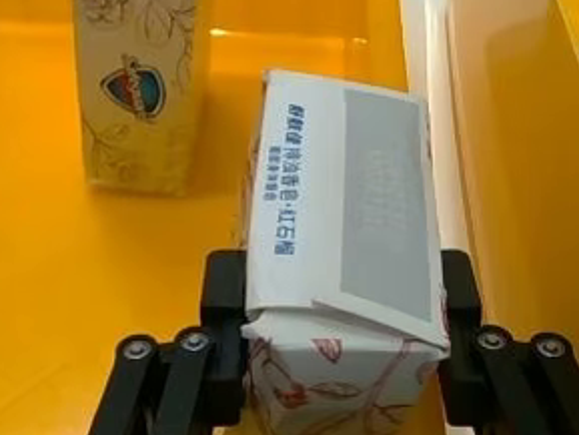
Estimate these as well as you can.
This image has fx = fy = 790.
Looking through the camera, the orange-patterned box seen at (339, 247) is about 15 centimeters away.
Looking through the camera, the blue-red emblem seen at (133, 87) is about 23 centimeters away.
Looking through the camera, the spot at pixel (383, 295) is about 15 centimeters away.
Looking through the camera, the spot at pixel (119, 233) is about 26 centimeters away.
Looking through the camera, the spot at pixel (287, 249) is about 15 centimeters away.
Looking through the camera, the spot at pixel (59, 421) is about 22 centimeters away.
